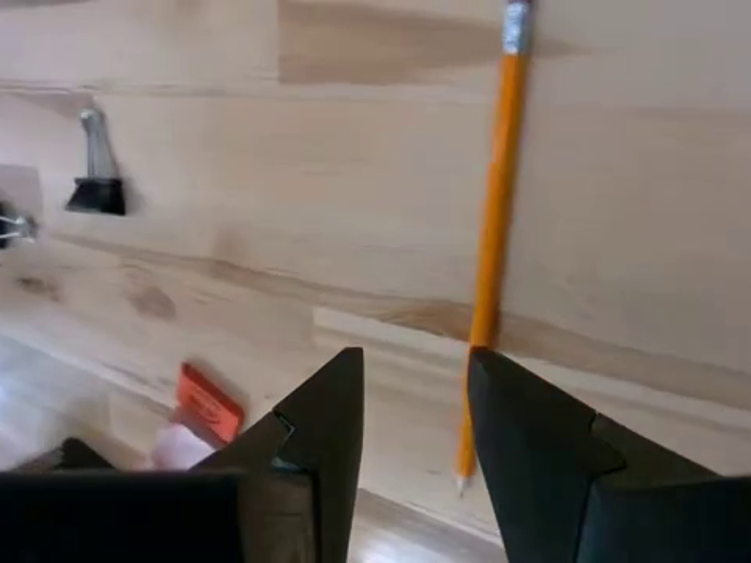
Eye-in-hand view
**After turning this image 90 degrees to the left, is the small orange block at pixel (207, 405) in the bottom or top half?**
Bottom

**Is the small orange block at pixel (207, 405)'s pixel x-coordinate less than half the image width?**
Yes

